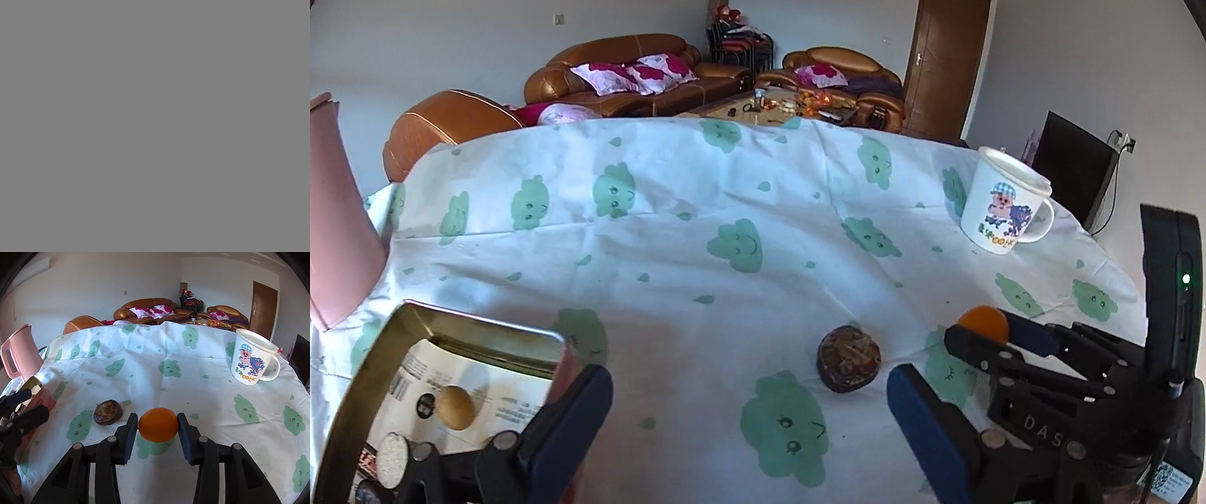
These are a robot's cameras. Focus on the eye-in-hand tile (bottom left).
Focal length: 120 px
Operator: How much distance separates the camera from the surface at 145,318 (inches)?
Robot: Estimated at 79.5in.
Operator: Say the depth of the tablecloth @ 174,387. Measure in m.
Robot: 0.199m, roughly.
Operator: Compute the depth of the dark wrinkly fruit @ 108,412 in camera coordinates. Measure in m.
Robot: Its depth is about 0.146m.
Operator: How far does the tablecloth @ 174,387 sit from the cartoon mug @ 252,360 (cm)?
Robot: approx 15.7cm
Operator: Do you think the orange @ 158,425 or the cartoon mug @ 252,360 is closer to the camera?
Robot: The orange, by the look of it.
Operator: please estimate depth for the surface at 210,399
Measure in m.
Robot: Around 0.177m.
